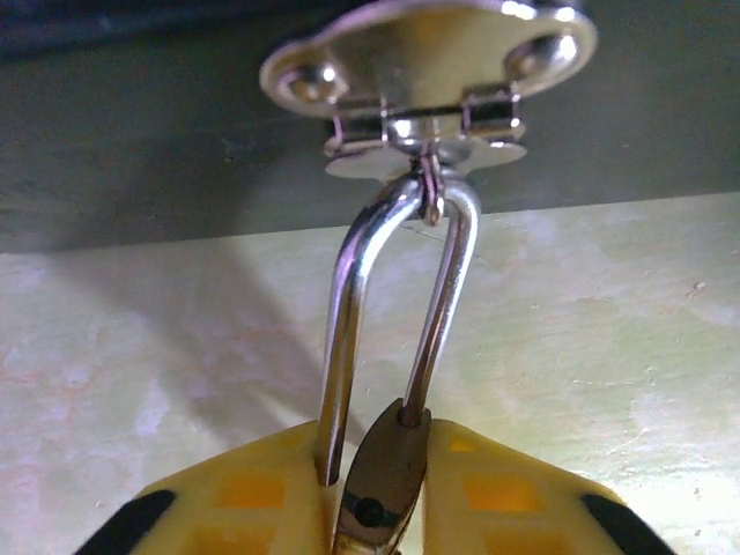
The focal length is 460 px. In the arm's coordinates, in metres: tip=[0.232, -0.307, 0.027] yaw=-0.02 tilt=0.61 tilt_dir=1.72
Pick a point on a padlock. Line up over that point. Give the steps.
Padlock: at (345, 303)
Where the gripper would land: (375, 419)
Error right in the picture ≈ -0.001 m
Error up in the picture ≈ 0.023 m
Picture right, in the arm's axes = (cos(yaw), sin(yaw)) = (cos(-0.02), sin(-0.02)) = (1.000, -0.020)
Picture up, in the arm's axes = (-sin(yaw), cos(yaw)) = (0.020, 1.000)
Move = error right * picture right + error up * picture up = -0.001 * (1.000, -0.020) + 0.023 * (0.020, 1.000) = (-0.001, 0.023) m
New position = tip + move = (0.232, -0.307) + (-0.001, 0.023) = (0.231, -0.284) m
Distance to move = sqrt((-0.001)^2 + 0.023^2) = 0.023 m
Already lined up (within 0.02 m)? 0.023 >= 0.02, so no
